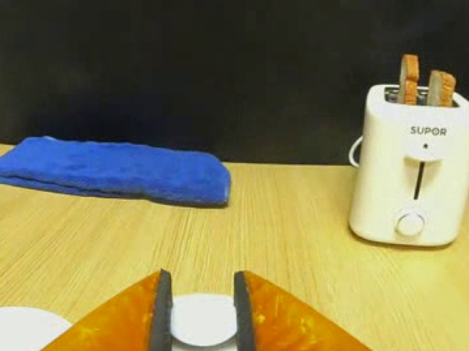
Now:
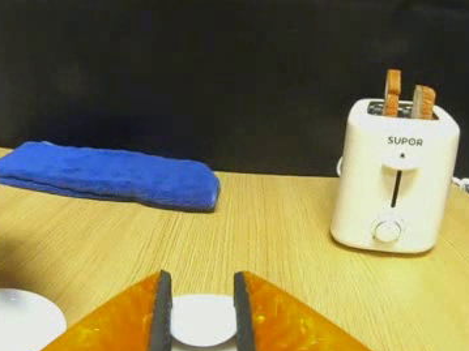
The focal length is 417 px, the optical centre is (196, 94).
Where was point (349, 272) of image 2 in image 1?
[370, 266]
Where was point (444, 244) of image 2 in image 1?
[466, 236]
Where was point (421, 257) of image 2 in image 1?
[443, 250]
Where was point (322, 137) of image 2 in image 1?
[334, 127]
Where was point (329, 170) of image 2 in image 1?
[344, 161]
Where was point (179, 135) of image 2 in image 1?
[187, 126]
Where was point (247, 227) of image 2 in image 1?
[261, 223]
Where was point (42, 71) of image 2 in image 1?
[41, 63]
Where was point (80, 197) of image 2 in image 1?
[87, 195]
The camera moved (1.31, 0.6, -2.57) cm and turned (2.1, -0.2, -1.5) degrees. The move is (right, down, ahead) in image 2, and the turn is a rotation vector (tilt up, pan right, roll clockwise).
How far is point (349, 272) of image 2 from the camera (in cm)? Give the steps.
In image 1: (370, 266)
Lens distortion: too large to triangulate
Depth by eye ≈ 38.2 cm
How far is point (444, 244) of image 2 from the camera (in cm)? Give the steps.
In image 1: (466, 236)
Lens distortion: too large to triangulate
Depth by eye ≈ 40.8 cm
